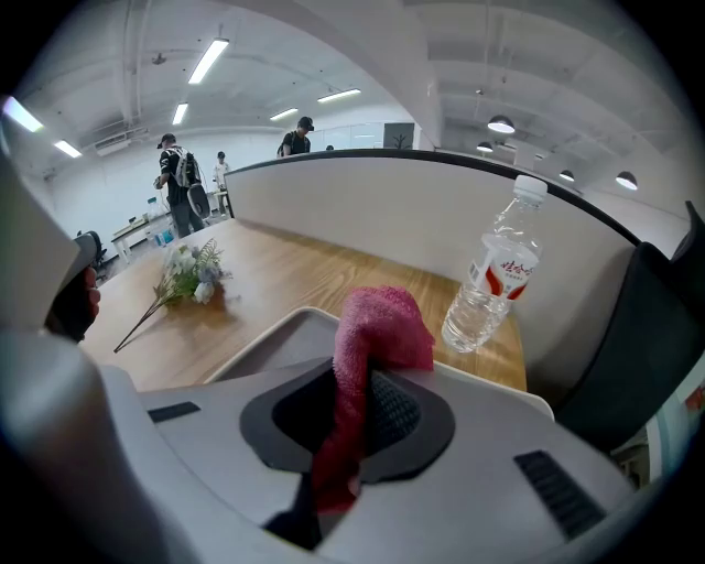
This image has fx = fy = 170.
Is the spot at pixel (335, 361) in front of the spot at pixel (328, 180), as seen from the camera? Yes.
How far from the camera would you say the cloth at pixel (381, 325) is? 0.095 m.
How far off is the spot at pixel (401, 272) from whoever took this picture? 0.369 m.
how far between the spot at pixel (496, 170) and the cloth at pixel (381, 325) 0.328 m.
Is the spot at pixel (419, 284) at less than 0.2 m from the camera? No.
